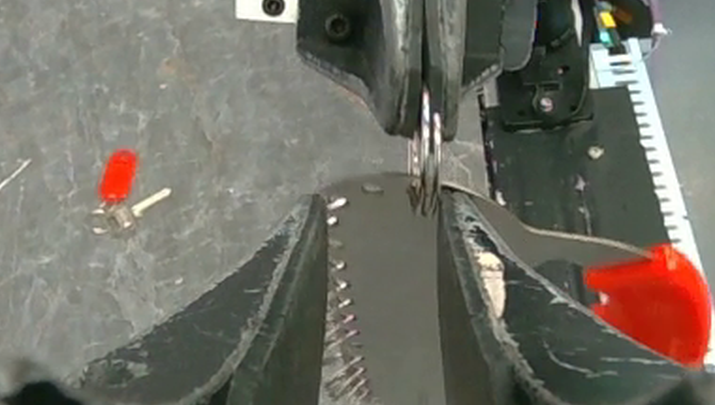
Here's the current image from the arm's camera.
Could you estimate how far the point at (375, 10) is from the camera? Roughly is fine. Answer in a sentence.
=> The point at (375, 10) has a depth from the camera of 0.19 m.
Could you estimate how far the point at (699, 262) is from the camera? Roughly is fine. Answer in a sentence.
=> The camera sees the point at (699, 262) at a depth of 0.53 m.
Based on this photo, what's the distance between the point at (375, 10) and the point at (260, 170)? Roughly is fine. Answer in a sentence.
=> The segment joining the point at (375, 10) and the point at (260, 170) has a length of 0.45 m.
